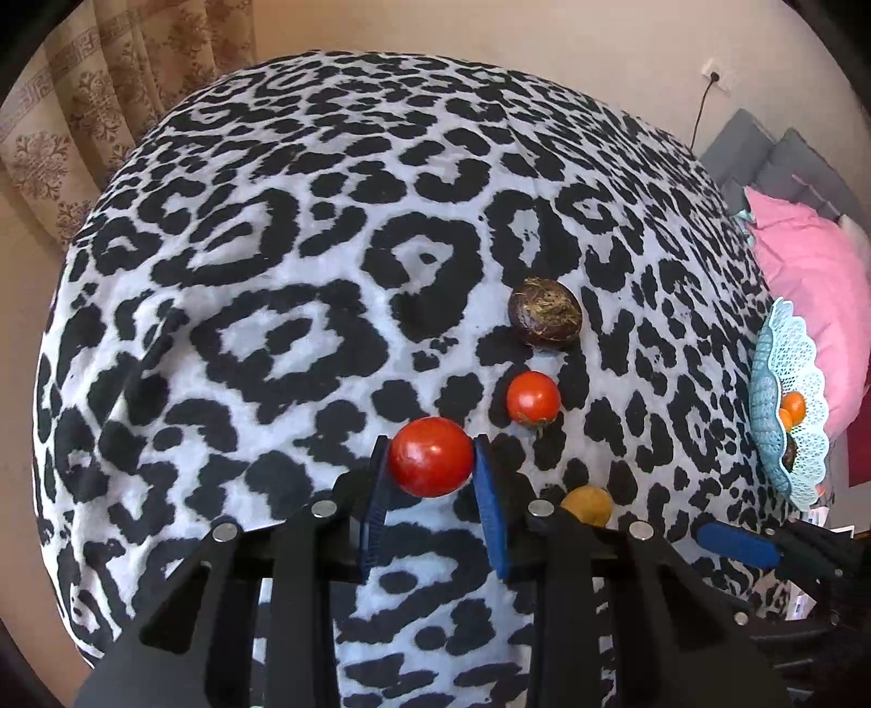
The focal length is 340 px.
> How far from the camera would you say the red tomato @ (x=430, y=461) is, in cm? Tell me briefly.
The depth of the red tomato @ (x=430, y=461) is 10.5 cm.
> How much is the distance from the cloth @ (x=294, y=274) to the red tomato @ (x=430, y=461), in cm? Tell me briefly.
Straight-line distance, the cloth @ (x=294, y=274) to the red tomato @ (x=430, y=461): 12.4 cm.
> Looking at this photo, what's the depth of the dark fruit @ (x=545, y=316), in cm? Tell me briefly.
Along the camera's viewing axis, the dark fruit @ (x=545, y=316) is 16.5 cm out.
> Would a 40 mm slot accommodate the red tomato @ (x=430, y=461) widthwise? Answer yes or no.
Yes
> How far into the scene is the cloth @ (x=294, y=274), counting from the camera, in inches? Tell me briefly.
From where the picture was taken, the cloth @ (x=294, y=274) is about 6.5 in away.
